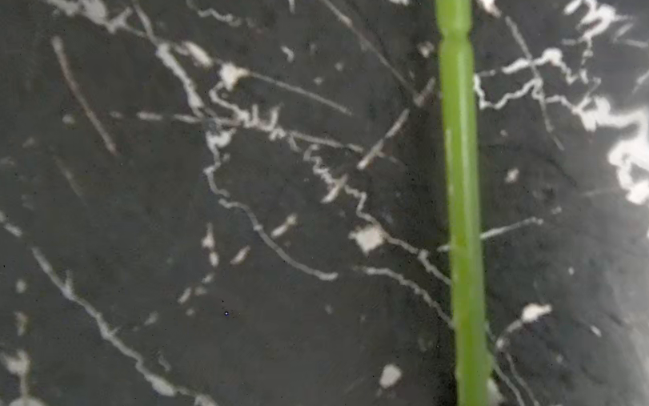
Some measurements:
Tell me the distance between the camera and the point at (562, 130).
3.0in
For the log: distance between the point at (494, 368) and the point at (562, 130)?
1.6in
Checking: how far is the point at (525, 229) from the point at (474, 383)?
1.0in
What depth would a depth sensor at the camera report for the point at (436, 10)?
3.0in
